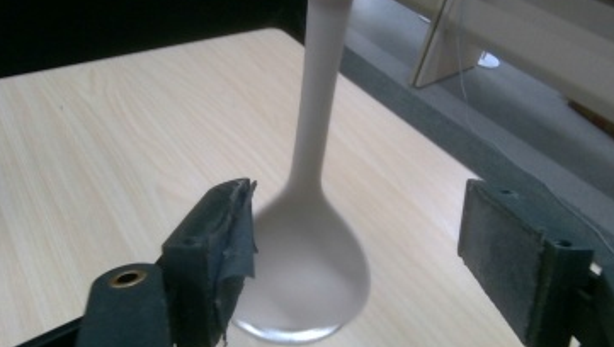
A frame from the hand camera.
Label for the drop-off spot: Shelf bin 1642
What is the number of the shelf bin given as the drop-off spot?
Shelf bin 1642

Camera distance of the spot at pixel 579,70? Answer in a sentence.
The spot at pixel 579,70 has a depth from the camera of 1.19 metres.

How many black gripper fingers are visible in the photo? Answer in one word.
Two

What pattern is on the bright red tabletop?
The tabletop isn't bright red; it is a light wood colour with a wood-grain pattern.

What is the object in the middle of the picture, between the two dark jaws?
It is a pale ladle-like utensil with a long handle and a wide, rounded end.

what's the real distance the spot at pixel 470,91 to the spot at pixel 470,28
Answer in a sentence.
The 3D distance between the spot at pixel 470,91 and the spot at pixel 470,28 comes to 0.40 metres.

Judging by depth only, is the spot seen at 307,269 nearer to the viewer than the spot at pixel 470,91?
Yes

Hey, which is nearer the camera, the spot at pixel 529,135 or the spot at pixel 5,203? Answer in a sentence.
From the camera's viewpoint, the closer of the spot at pixel 529,135 and the spot at pixel 5,203 is the spot at pixel 5,203.

